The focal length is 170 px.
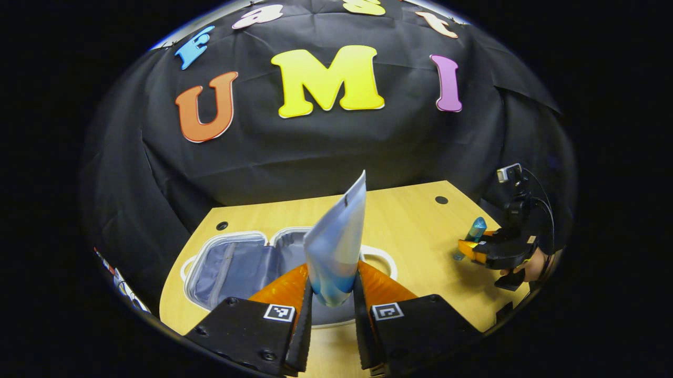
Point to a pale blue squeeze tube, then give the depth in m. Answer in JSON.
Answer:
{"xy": [337, 236], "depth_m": 0.082}

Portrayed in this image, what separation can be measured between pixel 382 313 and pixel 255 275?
32.9 centimetres

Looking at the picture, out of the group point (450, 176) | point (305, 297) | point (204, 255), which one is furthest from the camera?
point (450, 176)

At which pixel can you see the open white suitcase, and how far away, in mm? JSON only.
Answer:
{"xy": [231, 265], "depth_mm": 302}

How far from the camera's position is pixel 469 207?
48.5 centimetres

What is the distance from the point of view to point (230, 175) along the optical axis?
0.54 m

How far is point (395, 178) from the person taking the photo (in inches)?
24.60

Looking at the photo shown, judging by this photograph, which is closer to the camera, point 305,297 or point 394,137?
point 305,297

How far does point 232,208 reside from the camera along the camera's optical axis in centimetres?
59.8

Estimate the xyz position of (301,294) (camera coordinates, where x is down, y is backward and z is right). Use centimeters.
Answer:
(7.4, -8.4, -2.1)

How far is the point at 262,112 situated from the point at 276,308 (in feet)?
1.85

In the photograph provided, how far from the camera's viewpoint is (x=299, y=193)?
613 mm

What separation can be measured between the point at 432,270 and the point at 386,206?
29.4 cm

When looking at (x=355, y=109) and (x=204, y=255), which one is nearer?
(x=204, y=255)

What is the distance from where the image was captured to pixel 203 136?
0.45 m

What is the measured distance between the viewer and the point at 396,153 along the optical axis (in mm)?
564

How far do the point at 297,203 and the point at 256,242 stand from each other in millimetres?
263

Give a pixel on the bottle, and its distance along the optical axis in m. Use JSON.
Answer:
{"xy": [476, 231], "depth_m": 0.266}

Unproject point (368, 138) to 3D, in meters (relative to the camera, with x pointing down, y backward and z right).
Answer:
(-0.198, -0.525, 0.111)

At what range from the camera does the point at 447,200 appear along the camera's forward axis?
1.779 ft
